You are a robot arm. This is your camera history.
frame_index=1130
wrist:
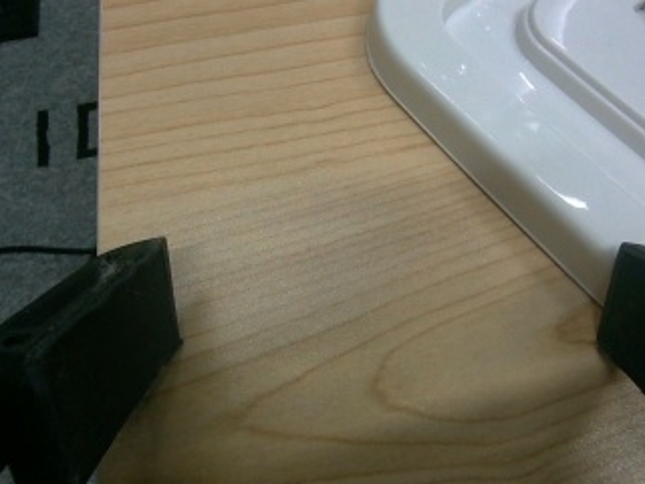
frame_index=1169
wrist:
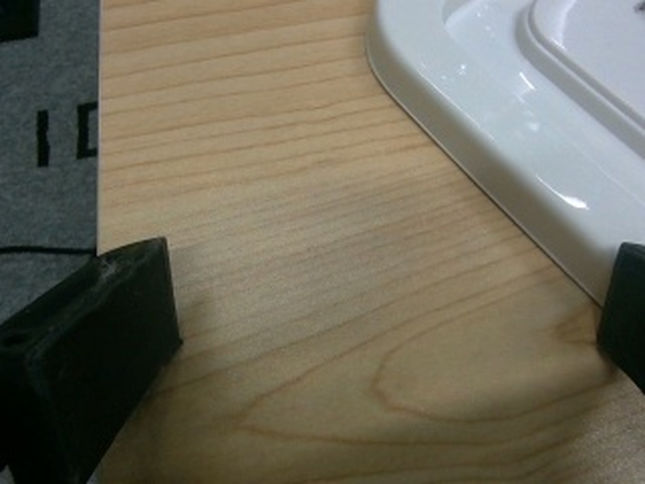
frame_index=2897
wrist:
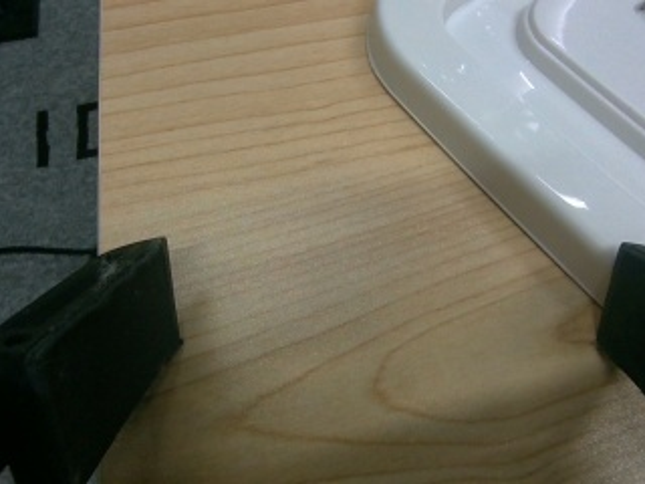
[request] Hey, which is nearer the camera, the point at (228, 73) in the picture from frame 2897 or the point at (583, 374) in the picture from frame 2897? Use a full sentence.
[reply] In the comparison between the point at (228, 73) in the picture from frame 2897 and the point at (583, 374) in the picture from frame 2897, the closer to the camera is the point at (583, 374) in the picture from frame 2897.
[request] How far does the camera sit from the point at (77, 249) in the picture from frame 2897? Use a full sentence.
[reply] The z-distance from the camera to the point at (77, 249) in the picture from frame 2897 is 762mm.
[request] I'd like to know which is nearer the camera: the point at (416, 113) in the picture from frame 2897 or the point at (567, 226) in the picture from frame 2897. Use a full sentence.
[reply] From the camera's viewpoint, the closer of the point at (416, 113) in the picture from frame 2897 and the point at (567, 226) in the picture from frame 2897 is the point at (567, 226) in the picture from frame 2897.
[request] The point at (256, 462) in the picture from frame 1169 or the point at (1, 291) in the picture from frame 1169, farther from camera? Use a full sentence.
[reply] Between the point at (256, 462) in the picture from frame 1169 and the point at (1, 291) in the picture from frame 1169, the more distant from the lens is the point at (1, 291) in the picture from frame 1169.
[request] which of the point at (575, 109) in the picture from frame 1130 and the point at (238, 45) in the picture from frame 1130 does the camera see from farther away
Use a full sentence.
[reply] As for the point at (575, 109) in the picture from frame 1130 and the point at (238, 45) in the picture from frame 1130, the farther away is the point at (238, 45) in the picture from frame 1130.
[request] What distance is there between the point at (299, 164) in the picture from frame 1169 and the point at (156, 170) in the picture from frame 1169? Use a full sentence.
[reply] A straight line from the point at (299, 164) in the picture from frame 1169 to the point at (156, 170) in the picture from frame 1169 would be 38mm long.
